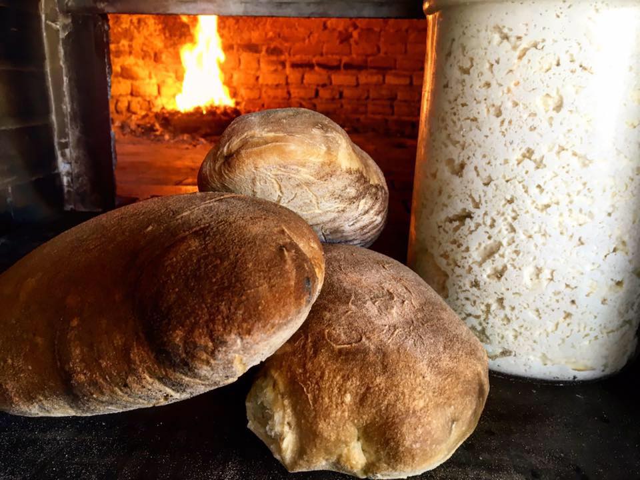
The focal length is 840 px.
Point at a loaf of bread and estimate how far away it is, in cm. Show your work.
Location: (302, 172)
Edge pixels: (222, 137), (386, 209)
Size in the image = sqrt((386 - 222)^2 + (209 - 137)^2) = 179 px
Actual size ≈ 21.0 cm
Depth = focal length * actual size / size in the image = 840 * 21.0 / 179 = 98.5 cm
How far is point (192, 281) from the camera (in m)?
0.86
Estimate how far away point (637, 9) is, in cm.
93.2
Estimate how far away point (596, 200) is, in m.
0.95
